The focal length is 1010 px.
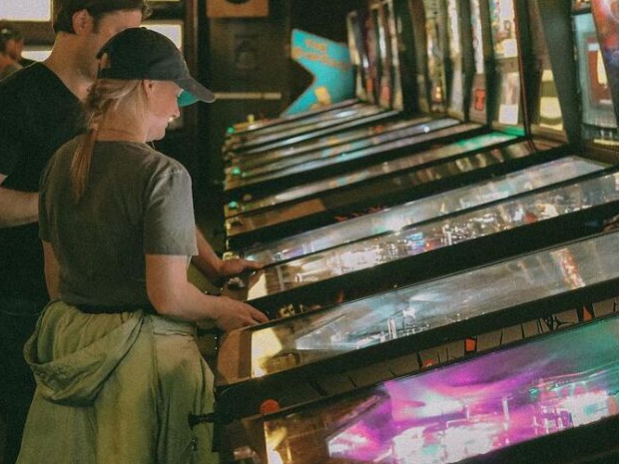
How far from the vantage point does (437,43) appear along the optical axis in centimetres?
542

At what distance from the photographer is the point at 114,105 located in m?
1.83

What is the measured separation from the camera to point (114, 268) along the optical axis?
1837mm

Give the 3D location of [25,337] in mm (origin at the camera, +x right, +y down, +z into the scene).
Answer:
(-623, 232, 2237)

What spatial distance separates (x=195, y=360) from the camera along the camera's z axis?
6.25ft

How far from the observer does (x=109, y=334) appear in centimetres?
182

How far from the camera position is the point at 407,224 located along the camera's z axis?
123 inches

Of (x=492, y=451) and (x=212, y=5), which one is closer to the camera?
(x=492, y=451)

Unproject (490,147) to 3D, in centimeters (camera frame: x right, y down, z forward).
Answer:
(74, -34, 410)

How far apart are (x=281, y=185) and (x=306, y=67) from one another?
16.6 ft

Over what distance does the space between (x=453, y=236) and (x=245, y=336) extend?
84 centimetres

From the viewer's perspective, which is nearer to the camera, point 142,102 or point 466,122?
point 142,102

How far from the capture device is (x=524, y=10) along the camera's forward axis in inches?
148

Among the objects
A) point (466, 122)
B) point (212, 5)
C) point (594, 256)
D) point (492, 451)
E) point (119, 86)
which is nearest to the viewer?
point (492, 451)

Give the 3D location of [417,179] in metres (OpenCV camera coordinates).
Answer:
(0.41, -0.20, 3.82)

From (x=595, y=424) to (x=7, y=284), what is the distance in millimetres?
1418

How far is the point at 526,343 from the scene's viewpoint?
163 centimetres

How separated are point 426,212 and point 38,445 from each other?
1.69 meters

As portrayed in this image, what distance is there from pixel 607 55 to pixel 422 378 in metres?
1.75

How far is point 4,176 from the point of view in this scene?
2.16m

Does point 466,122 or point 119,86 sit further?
point 466,122

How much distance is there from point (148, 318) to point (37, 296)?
0.47m

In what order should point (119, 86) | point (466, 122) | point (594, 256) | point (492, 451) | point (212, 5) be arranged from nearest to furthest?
point (492, 451)
point (119, 86)
point (594, 256)
point (466, 122)
point (212, 5)
